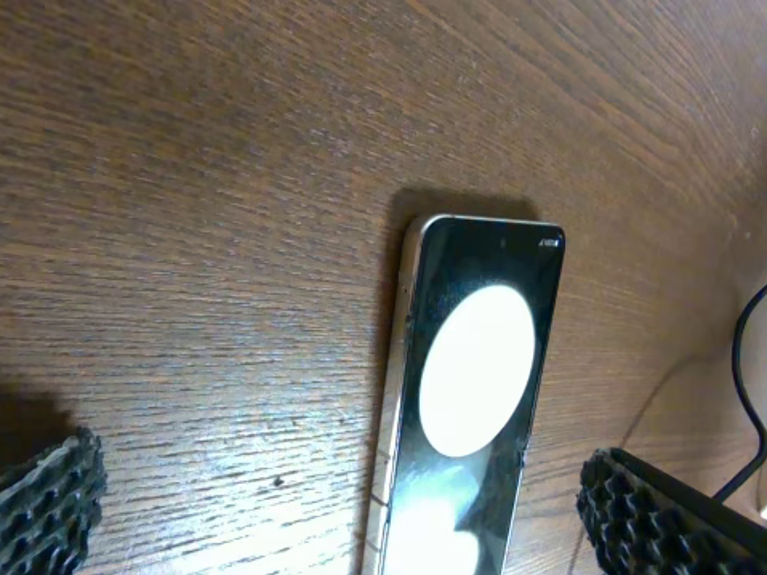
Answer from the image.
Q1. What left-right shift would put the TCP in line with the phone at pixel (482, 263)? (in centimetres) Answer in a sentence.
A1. The side-to-side move that centers the gripper on the phone at pixel (482, 263) is 3.9 centimetres to the right.

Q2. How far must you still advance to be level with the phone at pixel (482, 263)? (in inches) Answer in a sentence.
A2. Along the gripper's pointing direction, the phone at pixel (482, 263) lies ahead of the fingertips by 2.7 inches.

